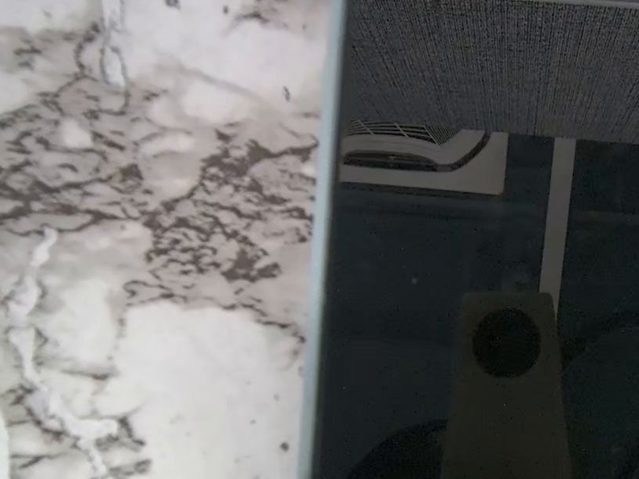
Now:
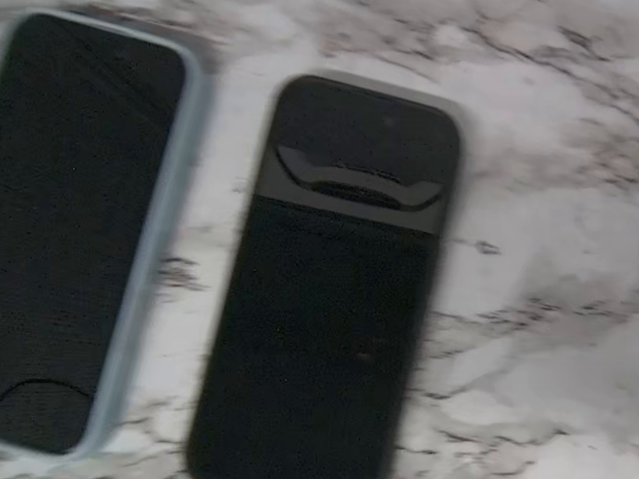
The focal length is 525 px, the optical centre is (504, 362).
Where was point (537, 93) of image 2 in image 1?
out of view
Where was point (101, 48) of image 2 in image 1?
out of view
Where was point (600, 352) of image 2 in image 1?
out of view
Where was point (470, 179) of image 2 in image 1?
out of view
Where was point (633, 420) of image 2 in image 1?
out of view
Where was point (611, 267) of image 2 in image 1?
out of view
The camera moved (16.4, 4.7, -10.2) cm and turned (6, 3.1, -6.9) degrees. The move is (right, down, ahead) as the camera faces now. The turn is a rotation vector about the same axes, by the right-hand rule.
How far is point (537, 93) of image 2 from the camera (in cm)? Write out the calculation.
In image 1: out of view, so can't triangulate
Depth ≈ 21.7 cm
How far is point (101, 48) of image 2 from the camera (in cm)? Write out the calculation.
In image 1: out of view, so can't triangulate
Depth ≈ 19.7 cm
